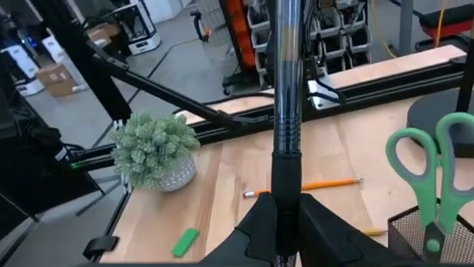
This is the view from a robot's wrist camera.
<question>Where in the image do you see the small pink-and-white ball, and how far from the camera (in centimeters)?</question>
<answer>not in this picture</answer>
